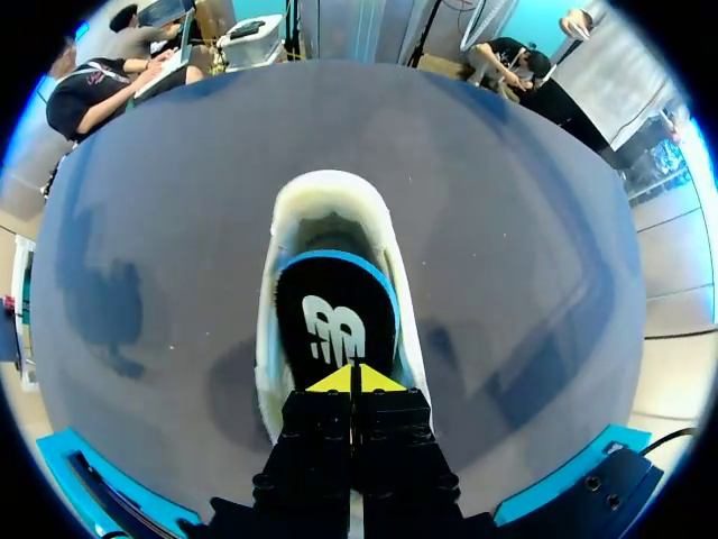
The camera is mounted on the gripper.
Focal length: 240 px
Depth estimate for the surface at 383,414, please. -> The depth is 72 mm.
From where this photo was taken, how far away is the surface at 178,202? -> It's about 192 mm away.
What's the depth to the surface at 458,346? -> The surface at 458,346 sits about 193 mm away.
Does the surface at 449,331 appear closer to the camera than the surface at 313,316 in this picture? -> no
